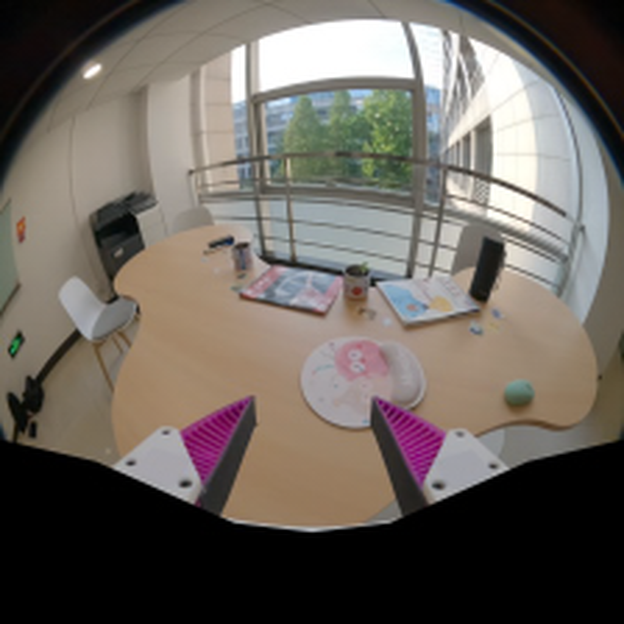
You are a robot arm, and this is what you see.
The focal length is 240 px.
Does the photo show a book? Yes
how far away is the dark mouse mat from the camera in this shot Not in this picture
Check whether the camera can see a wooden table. Yes
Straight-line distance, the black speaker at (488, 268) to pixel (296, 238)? 192.7 cm
